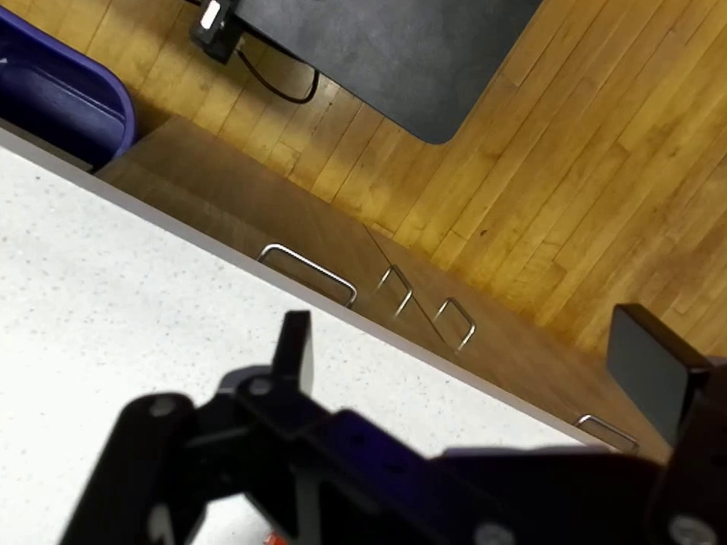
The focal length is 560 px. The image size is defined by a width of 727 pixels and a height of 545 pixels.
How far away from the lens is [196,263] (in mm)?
396

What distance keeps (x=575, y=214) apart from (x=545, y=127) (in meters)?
0.222

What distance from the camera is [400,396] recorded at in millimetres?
469

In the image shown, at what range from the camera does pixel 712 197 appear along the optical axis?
4.475 ft

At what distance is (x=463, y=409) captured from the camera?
48.8cm

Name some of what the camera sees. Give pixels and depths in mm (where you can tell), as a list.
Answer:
- packet (276, 540)
- blue bin (50, 91): 1056 mm

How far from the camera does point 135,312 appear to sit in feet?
1.307

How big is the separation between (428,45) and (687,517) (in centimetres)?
42.6

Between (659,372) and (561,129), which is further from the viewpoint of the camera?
(561,129)

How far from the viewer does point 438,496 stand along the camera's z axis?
0.076 metres

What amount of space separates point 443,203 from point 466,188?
0.206ft

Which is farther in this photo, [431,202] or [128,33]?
[431,202]

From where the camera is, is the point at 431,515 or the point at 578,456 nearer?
the point at 431,515

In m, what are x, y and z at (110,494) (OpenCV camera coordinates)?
(-0.039, 0.035, 0.086)

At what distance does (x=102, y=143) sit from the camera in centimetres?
109.6

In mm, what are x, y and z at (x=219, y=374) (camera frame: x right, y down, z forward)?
(-112, 79, 428)

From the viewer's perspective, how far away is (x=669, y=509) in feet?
0.241

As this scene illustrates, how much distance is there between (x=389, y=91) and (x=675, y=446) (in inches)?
15.93
